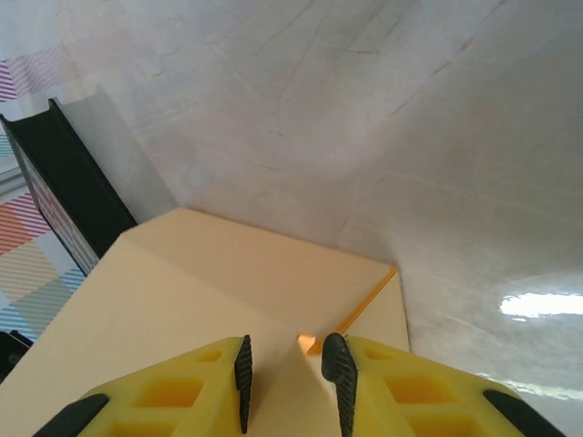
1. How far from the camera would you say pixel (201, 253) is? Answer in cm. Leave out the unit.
16.0
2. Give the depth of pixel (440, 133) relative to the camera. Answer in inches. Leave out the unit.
3.2
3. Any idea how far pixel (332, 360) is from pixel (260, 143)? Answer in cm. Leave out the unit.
7.9
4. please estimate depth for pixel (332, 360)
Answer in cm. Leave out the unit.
8.9
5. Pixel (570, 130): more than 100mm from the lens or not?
No
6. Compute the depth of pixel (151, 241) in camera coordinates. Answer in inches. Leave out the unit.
7.2
